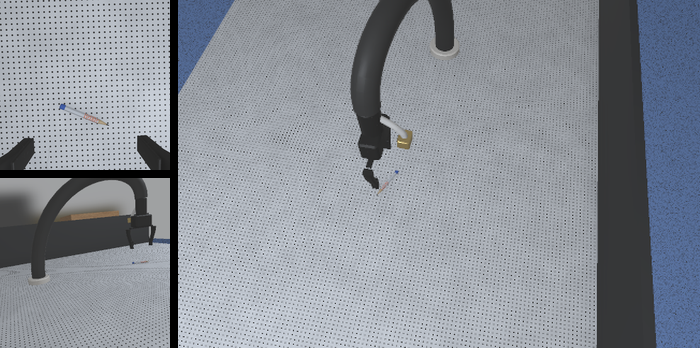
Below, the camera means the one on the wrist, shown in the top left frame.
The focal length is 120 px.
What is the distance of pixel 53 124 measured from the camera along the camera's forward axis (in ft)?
0.65

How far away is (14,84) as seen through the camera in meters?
0.20

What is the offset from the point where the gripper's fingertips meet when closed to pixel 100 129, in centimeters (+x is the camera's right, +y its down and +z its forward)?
(2.6, 1.6, 8.2)

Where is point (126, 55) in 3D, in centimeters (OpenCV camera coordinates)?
(6.8, -4.9, 19.6)

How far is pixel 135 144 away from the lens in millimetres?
200

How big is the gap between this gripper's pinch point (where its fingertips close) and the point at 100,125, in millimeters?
86

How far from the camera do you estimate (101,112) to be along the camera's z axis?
0.20m

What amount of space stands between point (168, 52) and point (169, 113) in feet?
0.34

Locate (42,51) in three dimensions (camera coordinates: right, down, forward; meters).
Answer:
(-0.069, -0.055, 0.194)

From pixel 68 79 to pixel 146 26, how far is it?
0.513 ft

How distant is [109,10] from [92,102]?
153mm

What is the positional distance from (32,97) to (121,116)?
0.501 feet

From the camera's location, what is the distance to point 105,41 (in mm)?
195

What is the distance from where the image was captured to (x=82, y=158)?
7.85 inches

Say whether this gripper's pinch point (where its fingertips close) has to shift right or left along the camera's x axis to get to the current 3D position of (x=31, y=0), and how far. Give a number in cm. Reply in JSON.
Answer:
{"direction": "left", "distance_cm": 8.8}

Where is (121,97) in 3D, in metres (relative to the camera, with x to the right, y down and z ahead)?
(0.062, 0.020, 0.198)

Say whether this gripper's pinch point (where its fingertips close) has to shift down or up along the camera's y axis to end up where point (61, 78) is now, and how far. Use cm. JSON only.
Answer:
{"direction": "up", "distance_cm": 6.9}

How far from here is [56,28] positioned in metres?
0.19

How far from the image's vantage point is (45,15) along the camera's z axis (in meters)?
0.19

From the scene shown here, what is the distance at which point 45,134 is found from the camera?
19.7 centimetres

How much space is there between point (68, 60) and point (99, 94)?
0.253ft

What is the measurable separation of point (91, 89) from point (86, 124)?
0.06 metres
